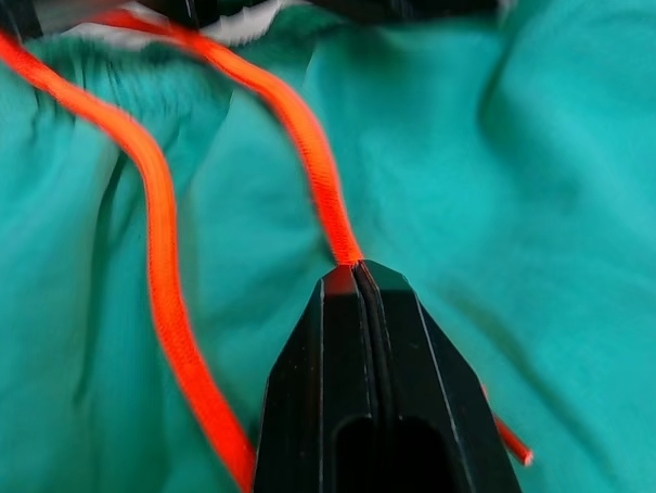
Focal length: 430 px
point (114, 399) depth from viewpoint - 8 cm.
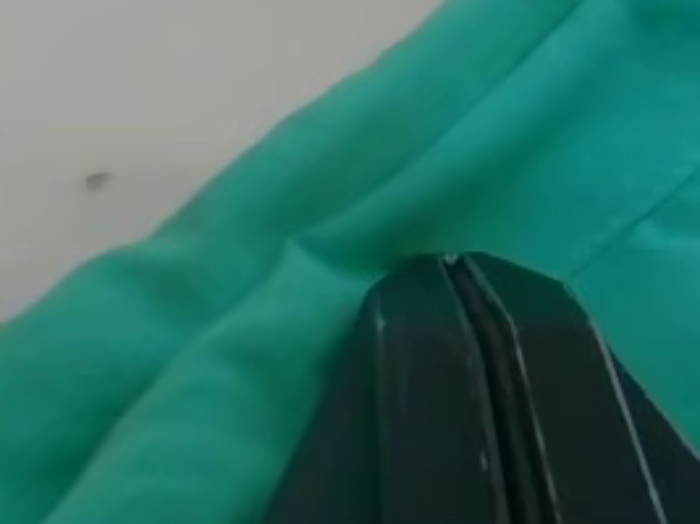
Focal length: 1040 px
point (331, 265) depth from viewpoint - 9 cm.
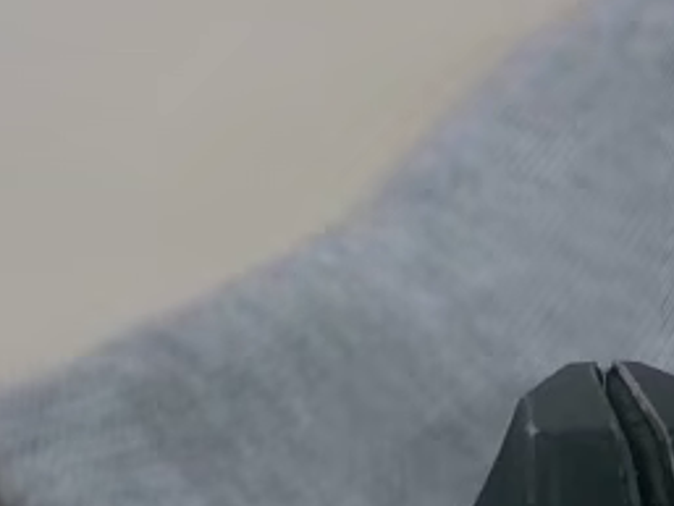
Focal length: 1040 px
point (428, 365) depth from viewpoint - 10 cm.
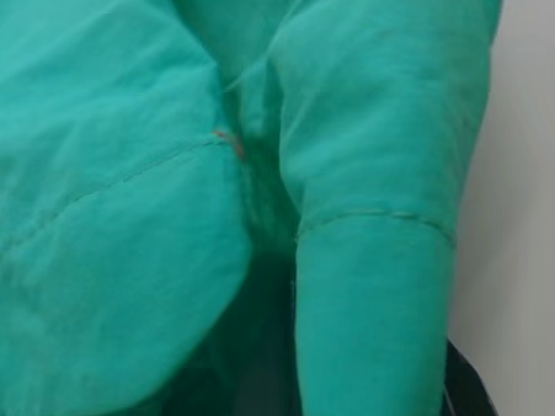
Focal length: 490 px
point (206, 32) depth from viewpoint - 11 cm.
